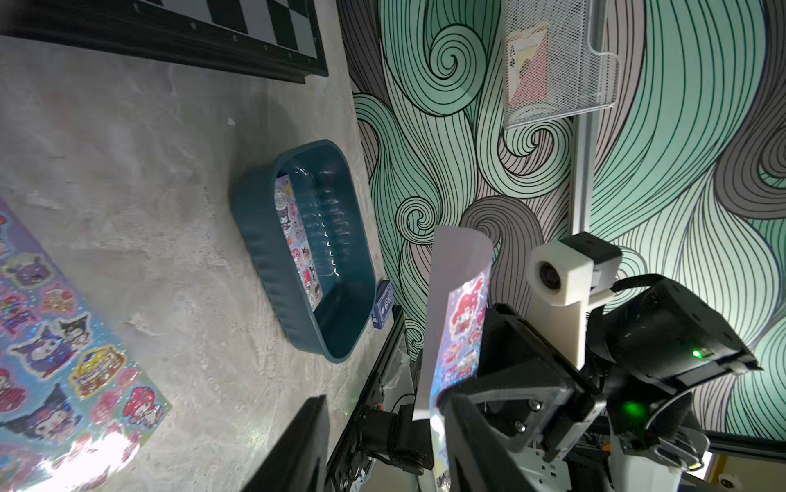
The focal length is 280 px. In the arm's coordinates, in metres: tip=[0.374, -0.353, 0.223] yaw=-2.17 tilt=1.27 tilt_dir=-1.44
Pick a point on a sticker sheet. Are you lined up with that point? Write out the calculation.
Sticker sheet: pixel (83, 407)
Spot straight below the gripper: (80, 367)
Offset right in the image ≈ 0.006 m
Offset up in the image ≈ -0.024 m
Image right, in the arm's axes = (cos(yaw), sin(yaw)) = (cos(-2.17), sin(-2.17)) = (-0.564, -0.826)
Image up, in the arm's axes = (-sin(yaw), cos(yaw)) = (0.826, -0.564)
Move = offset right × image right + offset up × image up = 0.006 × (-0.564, -0.826) + (-0.024) × (0.826, -0.564) = (-0.023, 0.009) m
New position = tip + move = (0.374, -0.353) + (-0.023, 0.009) = (0.351, -0.344) m
Distance to move = √((-0.023)² + 0.009²) = 0.025 m
Lined up (within 0.02 m)? 0.025 ≥ 0.02, so no
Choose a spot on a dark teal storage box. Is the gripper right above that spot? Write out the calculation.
Dark teal storage box: pixel (342, 315)
Spot straight below the gripper: (80, 367)
Offset right in the image ≈ 0.260 m
Offset up in the image ≈ 0.031 m
Image right, in the arm's axes = (cos(yaw), sin(yaw)) = (cos(-2.17), sin(-2.17)) = (-0.564, -0.826)
Image up, in the arm's axes = (-sin(yaw), cos(yaw)) = (0.826, -0.564)
Move = offset right × image right + offset up × image up = 0.260 × (-0.564, -0.826) + 0.031 × (0.826, -0.564) = (-0.121, -0.232) m
New position = tip + move = (0.374, -0.353) + (-0.121, -0.232) = (0.253, -0.585) m
Distance to move = √((-0.121)² + (-0.232)²) = 0.262 m
Lined up (within 0.02 m)? 0.262 ≥ 0.02, so no
